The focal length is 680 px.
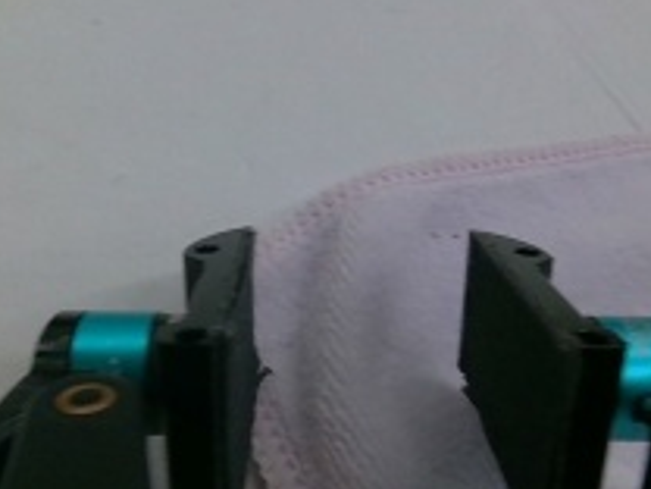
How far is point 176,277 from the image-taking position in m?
0.118

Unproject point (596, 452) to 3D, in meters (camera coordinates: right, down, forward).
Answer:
(0.029, 0.022, 0.074)

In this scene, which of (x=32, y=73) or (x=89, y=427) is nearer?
(x=89, y=427)

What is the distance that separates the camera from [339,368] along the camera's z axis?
96 mm

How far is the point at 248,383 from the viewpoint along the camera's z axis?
8.4 cm

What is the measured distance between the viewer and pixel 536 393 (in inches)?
3.07

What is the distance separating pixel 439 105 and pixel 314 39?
1.29 inches

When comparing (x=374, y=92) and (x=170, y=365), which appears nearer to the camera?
(x=170, y=365)

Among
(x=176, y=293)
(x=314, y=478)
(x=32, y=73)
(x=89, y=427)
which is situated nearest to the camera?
(x=89, y=427)

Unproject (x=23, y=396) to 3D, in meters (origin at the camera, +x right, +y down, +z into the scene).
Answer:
(-0.032, 0.016, 0.069)

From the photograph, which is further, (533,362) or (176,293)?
(176,293)

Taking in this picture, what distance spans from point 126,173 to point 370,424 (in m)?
0.067

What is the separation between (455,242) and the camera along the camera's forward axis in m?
0.121

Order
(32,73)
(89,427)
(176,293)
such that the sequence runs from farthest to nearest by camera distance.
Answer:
(32,73) → (176,293) → (89,427)

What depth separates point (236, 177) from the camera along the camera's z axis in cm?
13.2

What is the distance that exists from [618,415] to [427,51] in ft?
0.362

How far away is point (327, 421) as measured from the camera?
0.301ft

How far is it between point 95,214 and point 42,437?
0.067 m

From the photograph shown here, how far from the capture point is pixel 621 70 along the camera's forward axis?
0.176 meters

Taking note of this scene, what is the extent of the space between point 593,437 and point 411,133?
0.289 ft

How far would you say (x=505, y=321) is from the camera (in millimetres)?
86

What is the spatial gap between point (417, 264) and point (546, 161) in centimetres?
5.5

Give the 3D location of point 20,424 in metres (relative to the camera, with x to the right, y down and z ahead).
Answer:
(-0.029, 0.017, 0.062)
